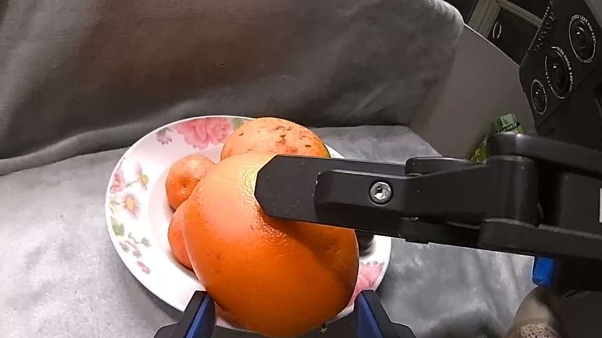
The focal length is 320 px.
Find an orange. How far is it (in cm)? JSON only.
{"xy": [280, 276], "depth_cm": 9.8}
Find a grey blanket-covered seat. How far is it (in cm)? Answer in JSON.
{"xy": [56, 29], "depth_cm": 13.7}
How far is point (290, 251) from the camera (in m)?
0.099
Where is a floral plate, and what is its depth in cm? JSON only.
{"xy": [138, 214], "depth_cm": 16.5}
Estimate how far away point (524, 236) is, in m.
0.038
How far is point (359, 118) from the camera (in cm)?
36.2
